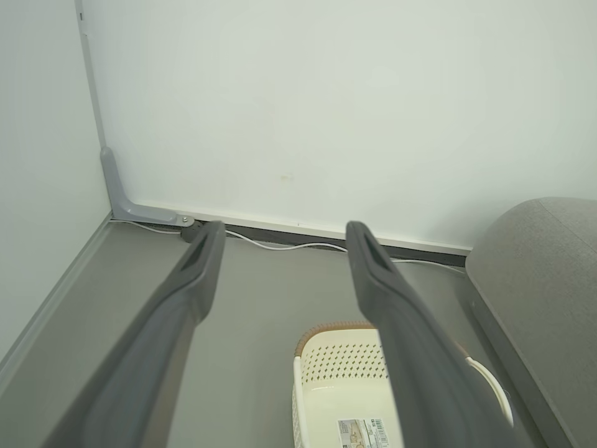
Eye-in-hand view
Tell me the distance between the seat at (549,292) and the surface at (518,410). [centimetres]
22.2
how far away is the seat at (549,292) from the camera in this shot
[centimetres]
49.9
How far are the surface at (464,293) and the basket at (337,379) from each other, in centimetres?
42.5
is the basket at (337,379) further away than 100 centimeters from cam
No.
